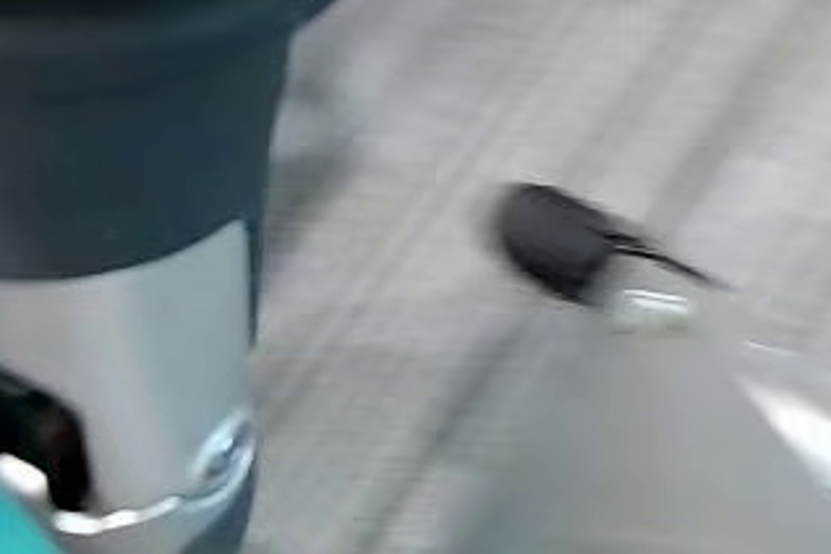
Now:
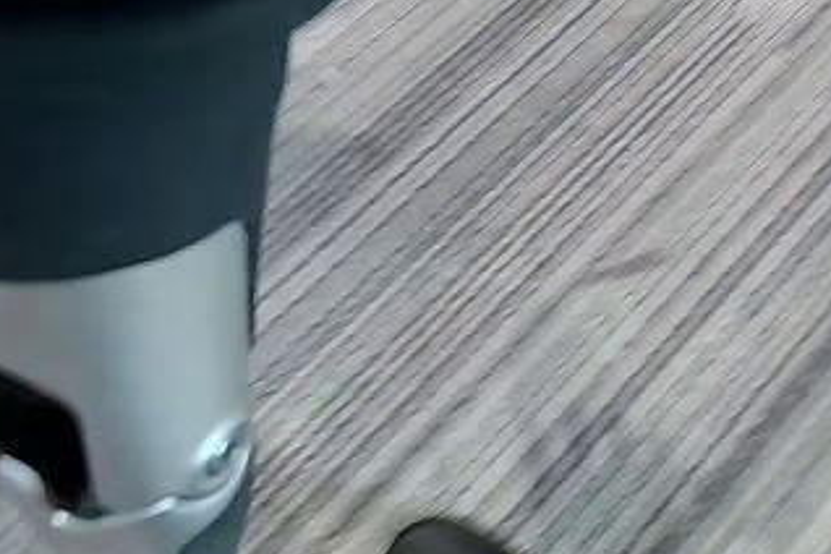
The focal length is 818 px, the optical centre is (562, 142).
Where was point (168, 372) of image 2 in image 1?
on the gripper
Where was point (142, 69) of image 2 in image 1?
on the gripper
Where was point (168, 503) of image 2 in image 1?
on the gripper
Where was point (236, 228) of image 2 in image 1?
on the gripper
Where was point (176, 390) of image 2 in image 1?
on the gripper
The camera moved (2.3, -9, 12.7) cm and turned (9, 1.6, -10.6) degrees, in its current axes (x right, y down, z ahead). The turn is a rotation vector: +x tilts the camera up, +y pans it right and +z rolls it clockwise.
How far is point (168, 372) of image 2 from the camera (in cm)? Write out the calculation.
Same point in image 1: it moves with the camera, so can't triangulate
Depth ≈ 6.7 cm
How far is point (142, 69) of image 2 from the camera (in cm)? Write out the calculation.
Same point in image 1: it moves with the camera, so can't triangulate
Depth ≈ 5.0 cm
